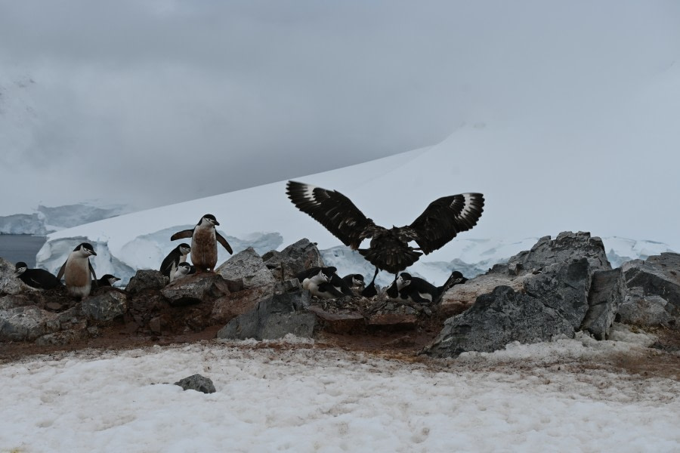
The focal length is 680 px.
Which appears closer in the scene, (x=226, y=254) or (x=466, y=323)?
(x=466, y=323)

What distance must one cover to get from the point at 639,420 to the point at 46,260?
3238 centimetres

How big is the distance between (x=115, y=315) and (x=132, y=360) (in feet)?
9.70

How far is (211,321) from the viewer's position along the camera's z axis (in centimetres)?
917

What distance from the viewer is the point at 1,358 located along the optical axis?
7410 mm

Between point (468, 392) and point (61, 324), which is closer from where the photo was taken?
point (468, 392)

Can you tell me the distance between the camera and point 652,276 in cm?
984

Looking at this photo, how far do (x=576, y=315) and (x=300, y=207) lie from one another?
5.17 meters

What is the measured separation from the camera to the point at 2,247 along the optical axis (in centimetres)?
5253

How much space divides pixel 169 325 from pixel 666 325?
6.41m

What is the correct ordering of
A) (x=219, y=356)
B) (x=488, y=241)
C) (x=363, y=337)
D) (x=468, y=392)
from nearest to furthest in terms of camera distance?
(x=468, y=392) → (x=219, y=356) → (x=363, y=337) → (x=488, y=241)

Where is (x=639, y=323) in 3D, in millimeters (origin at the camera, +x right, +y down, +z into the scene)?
(3667, 1188, 8273)

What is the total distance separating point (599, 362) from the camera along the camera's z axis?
21.2ft

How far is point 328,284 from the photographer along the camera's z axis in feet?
32.3

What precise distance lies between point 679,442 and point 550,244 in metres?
6.59

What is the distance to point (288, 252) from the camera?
12641 millimetres

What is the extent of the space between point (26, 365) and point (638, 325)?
22.5 ft

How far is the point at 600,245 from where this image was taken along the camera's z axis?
10.0m

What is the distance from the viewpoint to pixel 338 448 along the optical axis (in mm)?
4285

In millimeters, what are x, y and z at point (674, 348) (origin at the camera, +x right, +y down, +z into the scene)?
(3596, 1312, 7270)

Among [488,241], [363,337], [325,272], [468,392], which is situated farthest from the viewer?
[488,241]

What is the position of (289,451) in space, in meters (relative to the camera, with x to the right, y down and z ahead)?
(-0.32, 1.42, 4.26)

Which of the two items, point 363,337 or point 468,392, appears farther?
point 363,337
